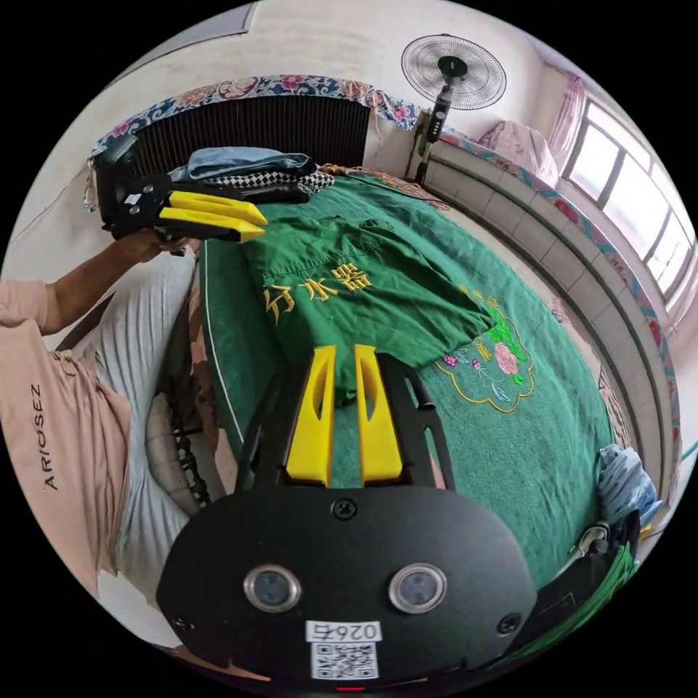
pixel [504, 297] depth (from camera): 0.494 metres
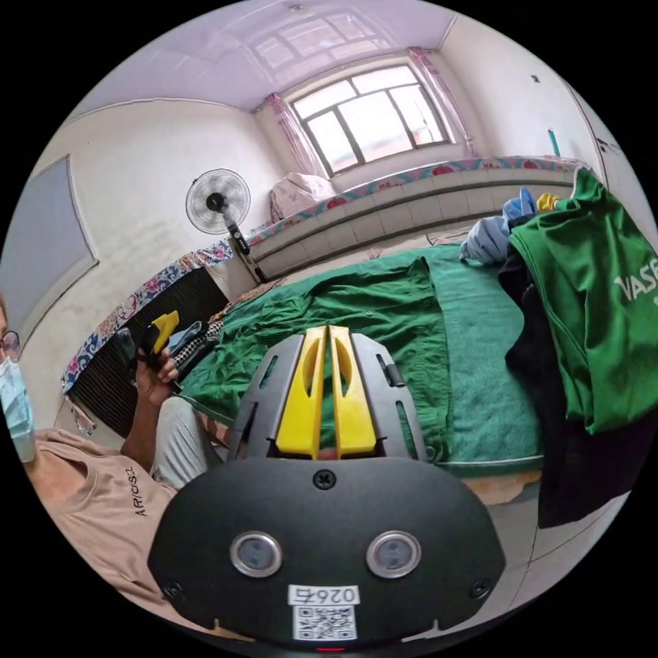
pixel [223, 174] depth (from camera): 1.153 metres
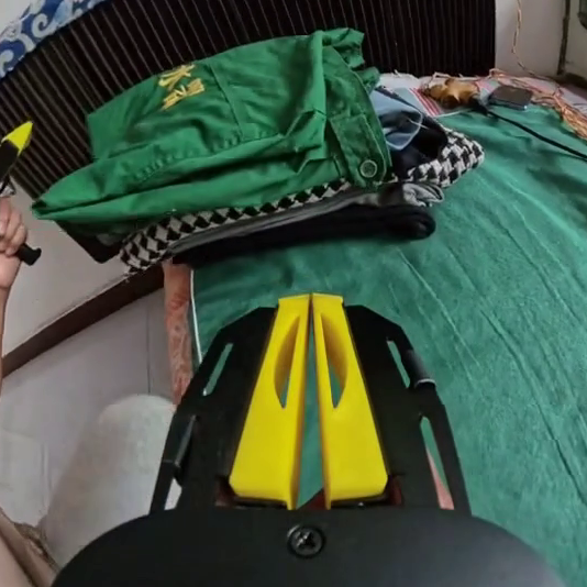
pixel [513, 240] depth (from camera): 0.401 metres
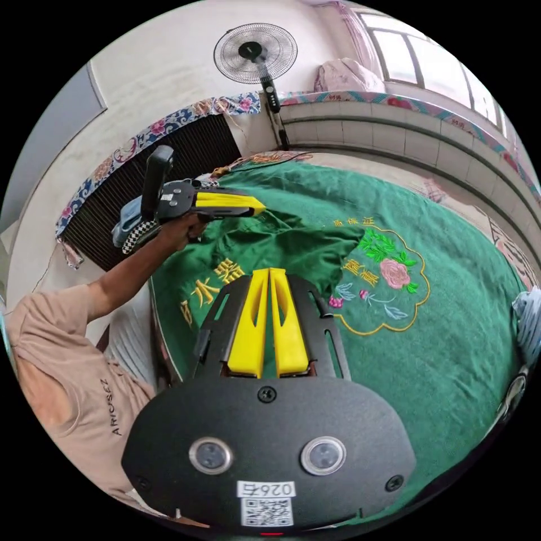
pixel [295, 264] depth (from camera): 0.354 metres
